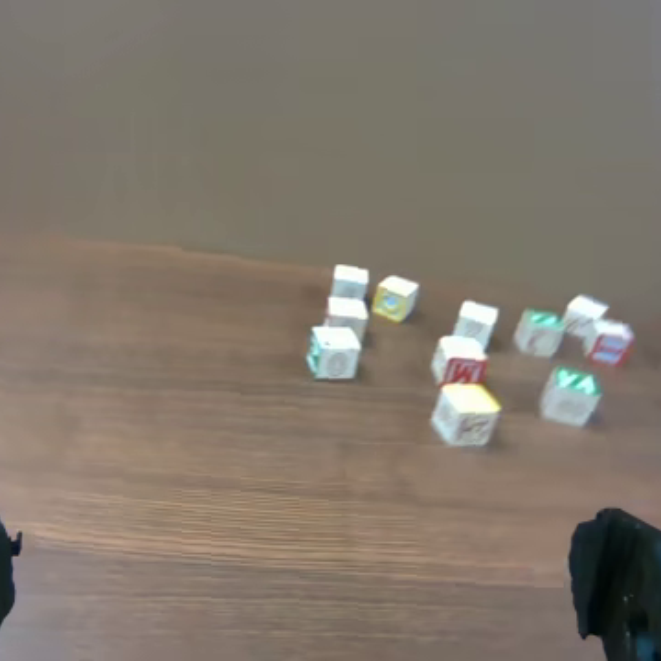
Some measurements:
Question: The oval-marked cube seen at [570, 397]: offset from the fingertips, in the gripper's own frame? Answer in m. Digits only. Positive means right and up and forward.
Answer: [0.199, -0.166, 0.305]

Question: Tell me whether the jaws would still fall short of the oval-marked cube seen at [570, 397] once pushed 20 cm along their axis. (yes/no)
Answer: yes

